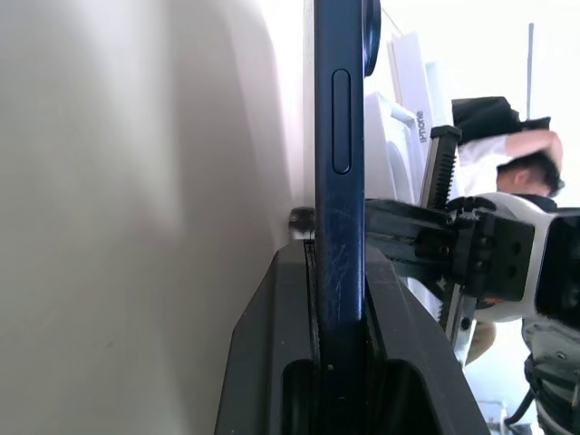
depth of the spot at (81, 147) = 8.1cm
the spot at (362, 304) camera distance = 6.4cm
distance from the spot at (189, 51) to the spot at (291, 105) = 6.3cm
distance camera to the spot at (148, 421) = 8.2cm
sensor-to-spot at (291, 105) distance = 17.2cm
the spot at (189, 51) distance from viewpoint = 11.9cm
